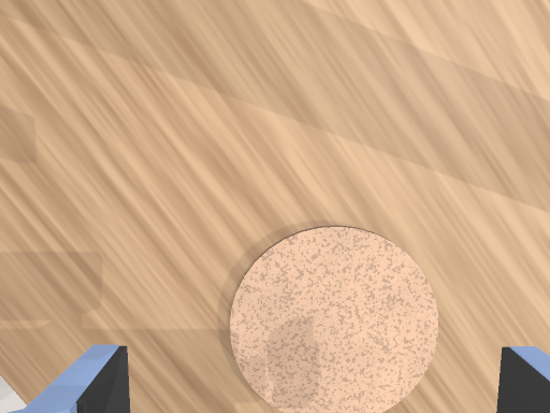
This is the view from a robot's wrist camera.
distance camera to the coaster at pixel (334, 323) = 20 cm
distance between the surface at (279, 384) and the coaster at pixel (334, 323) = 4 cm
camera range to the surface at (473, 295) = 21 cm
direct distance the surface at (479, 61)–the surface at (446, 296) = 11 cm
